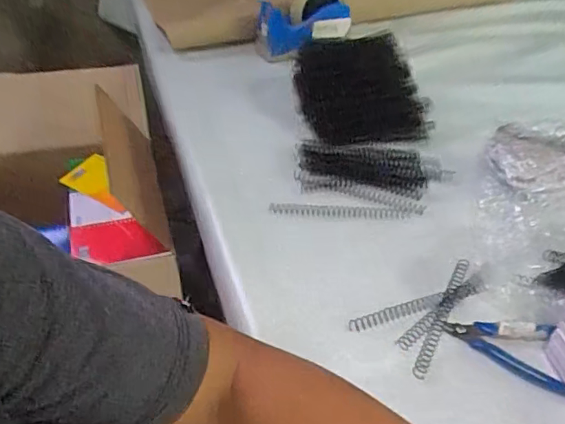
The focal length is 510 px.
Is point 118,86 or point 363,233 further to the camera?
point 118,86

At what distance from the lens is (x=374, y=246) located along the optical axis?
0.561m

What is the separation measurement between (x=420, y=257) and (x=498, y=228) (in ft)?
0.274

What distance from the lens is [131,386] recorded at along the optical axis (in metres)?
0.258

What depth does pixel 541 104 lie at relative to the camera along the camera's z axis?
81.9 cm

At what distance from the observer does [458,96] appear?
2.696 feet

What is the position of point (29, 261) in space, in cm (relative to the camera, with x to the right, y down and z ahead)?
(-12.1, 2.4, 24.4)

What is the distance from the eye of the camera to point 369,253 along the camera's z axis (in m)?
0.551

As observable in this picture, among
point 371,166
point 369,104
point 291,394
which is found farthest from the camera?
point 369,104

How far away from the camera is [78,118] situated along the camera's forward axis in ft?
2.825

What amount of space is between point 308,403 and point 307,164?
17.03 inches

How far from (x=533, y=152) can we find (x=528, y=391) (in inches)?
11.84

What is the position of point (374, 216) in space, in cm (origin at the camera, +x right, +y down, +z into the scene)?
(10.8, 0.5, 59.7)

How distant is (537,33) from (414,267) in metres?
0.688

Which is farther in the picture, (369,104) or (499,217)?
(369,104)

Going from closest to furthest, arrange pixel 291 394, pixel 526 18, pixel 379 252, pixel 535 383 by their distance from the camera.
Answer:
1. pixel 291 394
2. pixel 535 383
3. pixel 379 252
4. pixel 526 18

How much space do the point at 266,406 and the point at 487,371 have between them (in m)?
0.269

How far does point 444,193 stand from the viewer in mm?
631

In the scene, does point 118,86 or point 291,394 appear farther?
point 118,86

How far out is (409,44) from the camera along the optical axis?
0.946 meters

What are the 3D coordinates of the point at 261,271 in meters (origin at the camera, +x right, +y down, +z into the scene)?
(-0.023, 0.066, 0.567)

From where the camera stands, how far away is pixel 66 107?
2.851ft

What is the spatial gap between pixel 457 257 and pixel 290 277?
0.179 m
